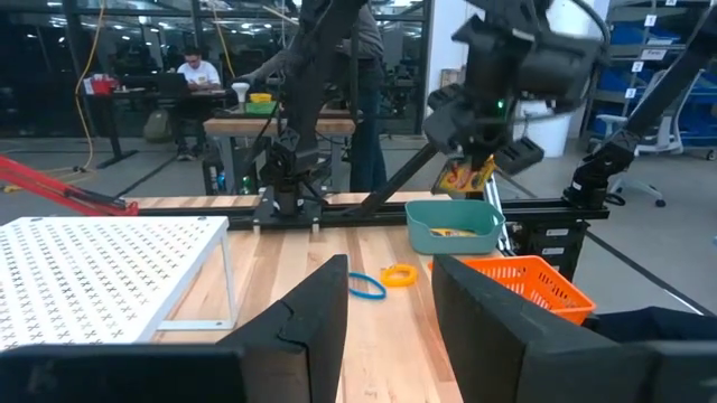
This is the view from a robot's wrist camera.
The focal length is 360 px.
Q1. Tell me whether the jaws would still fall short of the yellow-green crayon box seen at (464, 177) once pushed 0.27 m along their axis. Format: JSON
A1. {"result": true}

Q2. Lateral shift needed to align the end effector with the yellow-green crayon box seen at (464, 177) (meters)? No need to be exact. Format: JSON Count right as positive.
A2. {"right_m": 0.13}

